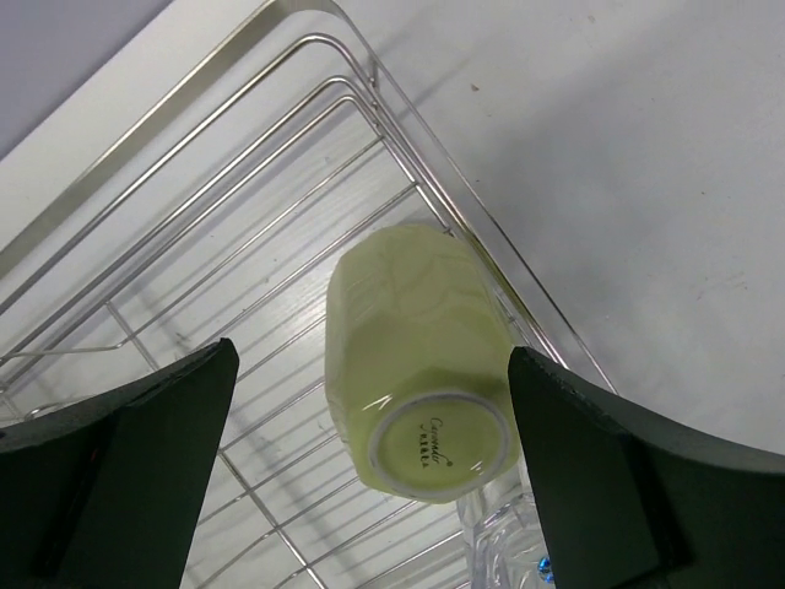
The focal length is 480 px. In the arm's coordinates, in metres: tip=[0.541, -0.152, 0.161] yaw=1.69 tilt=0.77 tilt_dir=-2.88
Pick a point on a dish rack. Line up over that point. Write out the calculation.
Dish rack: pixel (209, 230)
Where the gripper would land: (377, 346)
Offset right in the image ≈ -0.131 m
Offset up in the image ≈ 0.040 m
Image right, in the arm's axes = (cos(yaw), sin(yaw)) = (cos(1.69), sin(1.69)) = (-0.119, 0.993)
Image up, in the arm's axes = (-sin(yaw), cos(yaw)) = (-0.993, -0.119)
Move = offset right × image right + offset up × image up = -0.131 × (-0.119, 0.993) + 0.040 × (-0.993, -0.119) = (-0.024, -0.135) m
New position = tip + move = (0.541, -0.152) + (-0.024, -0.135) = (0.517, -0.287) m
Distance to move = √((-0.024)² + (-0.135)²) = 0.137 m
Lined up before the move (within 0.02 m)? 0.137 ≥ 0.02, so no
